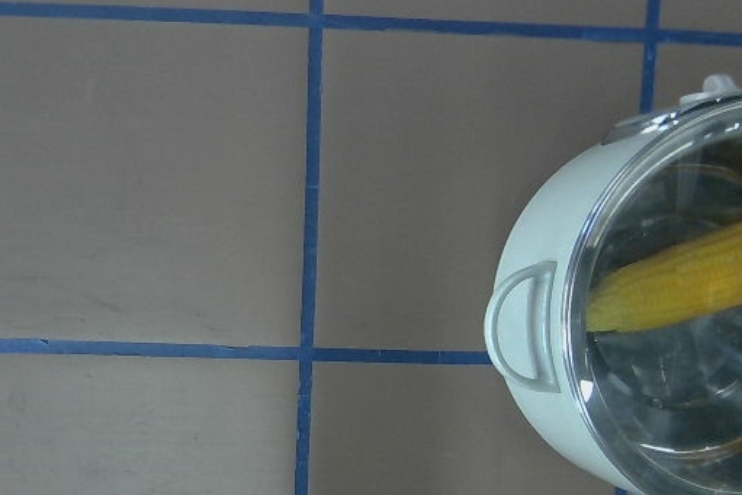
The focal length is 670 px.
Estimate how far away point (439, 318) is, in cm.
49.3
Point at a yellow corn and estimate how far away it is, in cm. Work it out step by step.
Location: (709, 273)
Edges: (666, 250), (686, 319)
Size in pixels = sqrt((686 - 666)^2 + (319 - 250)^2) = 72 px
True size: about 4.4 cm
Distance = focal length * true size / size in pixels = 670 * 4.4 / 72 = 40.9 cm
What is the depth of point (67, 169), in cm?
48.0
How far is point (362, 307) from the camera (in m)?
0.491
